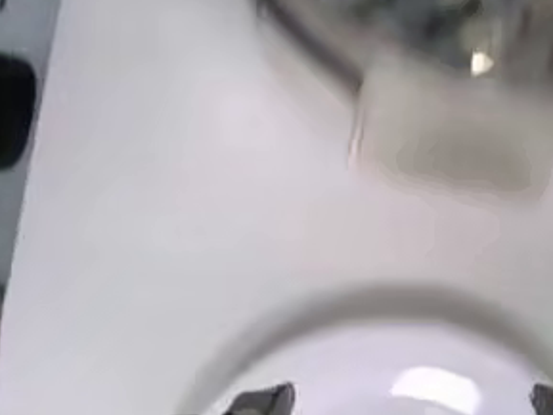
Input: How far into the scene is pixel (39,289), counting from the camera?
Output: 45.0 cm, roughly.
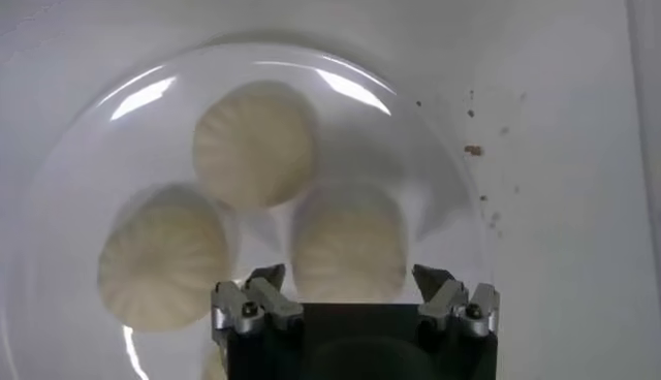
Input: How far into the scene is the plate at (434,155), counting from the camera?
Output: 25.6 cm, roughly.
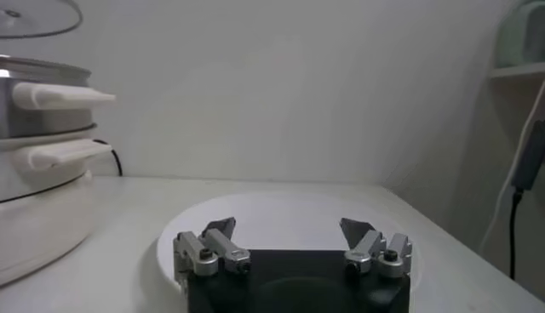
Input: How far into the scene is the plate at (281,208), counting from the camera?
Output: 47.6 cm, roughly.
